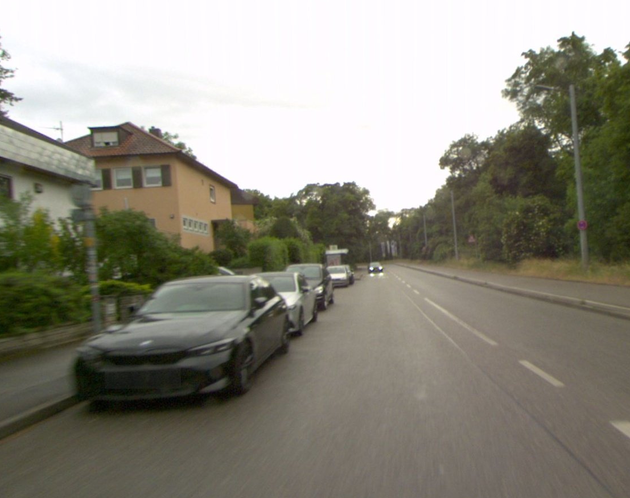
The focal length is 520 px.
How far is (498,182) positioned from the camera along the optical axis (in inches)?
1806

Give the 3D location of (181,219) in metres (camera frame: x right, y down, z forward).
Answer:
(-7.51, -1.77, 34.60)

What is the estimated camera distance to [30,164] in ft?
67.9

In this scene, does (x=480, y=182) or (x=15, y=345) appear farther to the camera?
(x=480, y=182)

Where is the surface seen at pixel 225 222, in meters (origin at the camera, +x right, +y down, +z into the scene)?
(-6.00, -1.94, 41.39)

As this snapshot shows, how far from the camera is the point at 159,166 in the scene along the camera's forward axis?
34904mm

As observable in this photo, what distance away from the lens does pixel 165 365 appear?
609cm

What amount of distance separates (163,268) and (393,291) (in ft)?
38.0

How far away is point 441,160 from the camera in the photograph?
7740cm

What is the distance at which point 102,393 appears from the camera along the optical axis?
5.72 metres

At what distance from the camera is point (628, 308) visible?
11602 mm

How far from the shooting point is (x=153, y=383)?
6.10m

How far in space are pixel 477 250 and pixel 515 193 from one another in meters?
10.0

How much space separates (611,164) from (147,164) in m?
27.3

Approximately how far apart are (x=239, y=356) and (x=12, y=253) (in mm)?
13359

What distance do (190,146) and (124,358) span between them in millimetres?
53687

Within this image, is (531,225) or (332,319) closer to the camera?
(332,319)

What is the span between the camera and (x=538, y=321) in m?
11.6

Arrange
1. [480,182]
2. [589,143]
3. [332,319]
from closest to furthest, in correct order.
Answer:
[332,319], [589,143], [480,182]

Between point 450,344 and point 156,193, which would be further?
point 156,193

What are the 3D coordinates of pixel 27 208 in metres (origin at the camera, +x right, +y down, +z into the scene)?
(-9.67, -1.39, 21.44)

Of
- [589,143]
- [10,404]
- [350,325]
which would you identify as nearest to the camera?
[10,404]

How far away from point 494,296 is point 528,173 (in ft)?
97.8
